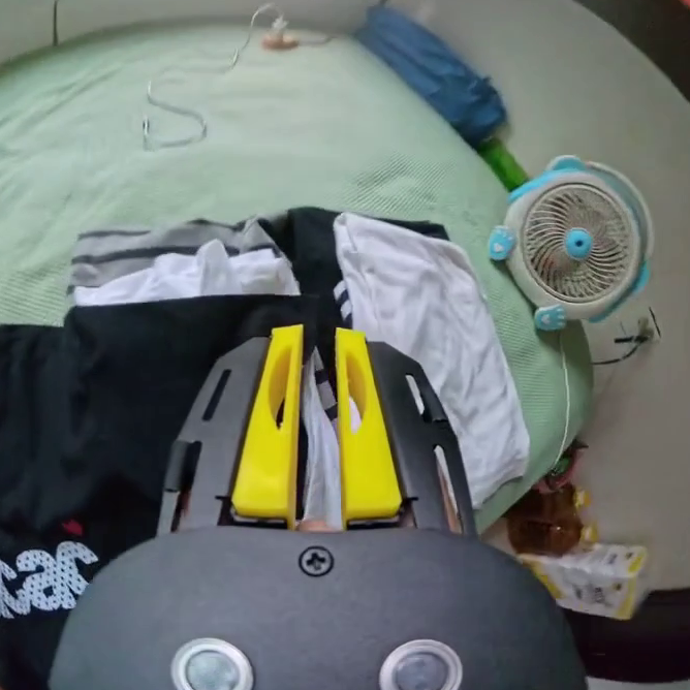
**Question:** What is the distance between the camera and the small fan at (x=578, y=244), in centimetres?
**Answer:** The small fan at (x=578, y=244) is at a depth of 36.6 centimetres.

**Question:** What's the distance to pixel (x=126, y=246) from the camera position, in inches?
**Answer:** From where the picture was taken, pixel (x=126, y=246) is about 8.9 inches away.

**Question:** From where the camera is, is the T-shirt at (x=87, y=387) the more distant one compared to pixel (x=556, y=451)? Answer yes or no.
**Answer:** no

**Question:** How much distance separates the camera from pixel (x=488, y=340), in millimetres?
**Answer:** From the viewpoint of this photo, pixel (x=488, y=340) is 375 millimetres away.

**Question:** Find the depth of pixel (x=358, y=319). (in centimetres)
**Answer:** The camera is separated from pixel (x=358, y=319) by 26.2 centimetres.

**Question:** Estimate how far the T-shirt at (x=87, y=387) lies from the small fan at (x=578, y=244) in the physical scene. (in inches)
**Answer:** The 3D distance between the small fan at (x=578, y=244) and the T-shirt at (x=87, y=387) comes to 25.6 inches.

